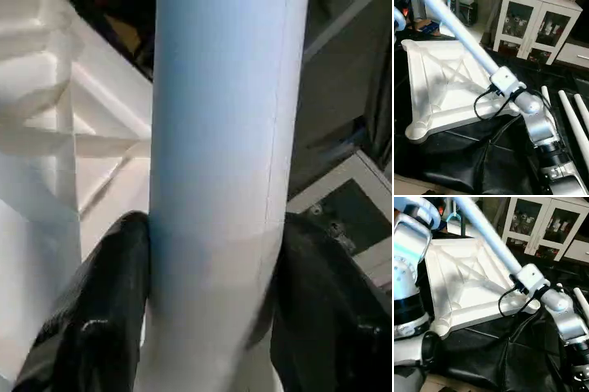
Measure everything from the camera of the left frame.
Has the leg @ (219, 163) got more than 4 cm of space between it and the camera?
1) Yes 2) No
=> 1) Yes
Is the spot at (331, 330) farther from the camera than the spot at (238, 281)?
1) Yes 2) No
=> 2) No
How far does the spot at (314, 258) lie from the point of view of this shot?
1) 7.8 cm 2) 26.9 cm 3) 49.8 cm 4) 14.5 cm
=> 1) 7.8 cm
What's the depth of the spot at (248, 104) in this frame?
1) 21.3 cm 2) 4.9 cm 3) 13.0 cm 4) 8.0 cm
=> 4) 8.0 cm
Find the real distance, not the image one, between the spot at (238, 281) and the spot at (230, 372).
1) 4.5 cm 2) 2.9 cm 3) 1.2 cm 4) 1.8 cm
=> 2) 2.9 cm
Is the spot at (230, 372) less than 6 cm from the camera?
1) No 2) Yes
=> 1) No
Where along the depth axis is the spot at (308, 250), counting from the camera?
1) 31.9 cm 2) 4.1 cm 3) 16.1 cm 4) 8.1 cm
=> 4) 8.1 cm
